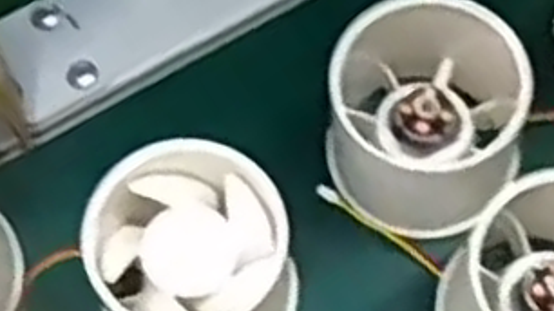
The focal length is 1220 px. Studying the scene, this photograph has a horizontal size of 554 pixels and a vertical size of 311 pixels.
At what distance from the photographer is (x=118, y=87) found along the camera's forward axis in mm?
381

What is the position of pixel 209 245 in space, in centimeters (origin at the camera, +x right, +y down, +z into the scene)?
(-1.8, 2.3, 31.9)

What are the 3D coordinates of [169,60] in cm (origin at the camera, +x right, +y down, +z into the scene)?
(-3.4, -3.0, 38.5)

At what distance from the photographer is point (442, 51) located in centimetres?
36.8

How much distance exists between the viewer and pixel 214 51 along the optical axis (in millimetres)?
387

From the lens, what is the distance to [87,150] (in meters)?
0.375

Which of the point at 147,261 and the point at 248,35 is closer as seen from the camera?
the point at 147,261

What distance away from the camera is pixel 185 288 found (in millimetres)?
315

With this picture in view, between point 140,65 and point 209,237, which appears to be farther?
point 140,65

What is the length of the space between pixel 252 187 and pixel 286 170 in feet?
0.150

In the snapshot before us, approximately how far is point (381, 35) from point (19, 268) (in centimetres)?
12.9

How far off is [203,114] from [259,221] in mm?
68

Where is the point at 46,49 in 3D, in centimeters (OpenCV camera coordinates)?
(-7.3, -3.3, 38.2)

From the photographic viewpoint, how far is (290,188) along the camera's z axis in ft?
1.188

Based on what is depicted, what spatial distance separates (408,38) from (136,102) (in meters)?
0.087

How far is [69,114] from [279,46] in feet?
0.229

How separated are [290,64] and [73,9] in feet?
0.236

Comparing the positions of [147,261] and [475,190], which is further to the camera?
[475,190]

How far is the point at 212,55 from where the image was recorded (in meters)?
0.387

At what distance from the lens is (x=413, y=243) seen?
0.352m

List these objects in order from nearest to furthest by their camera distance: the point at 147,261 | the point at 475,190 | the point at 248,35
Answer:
the point at 147,261 → the point at 475,190 → the point at 248,35

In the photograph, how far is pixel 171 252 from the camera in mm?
318

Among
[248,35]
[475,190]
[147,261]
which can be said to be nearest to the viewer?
[147,261]
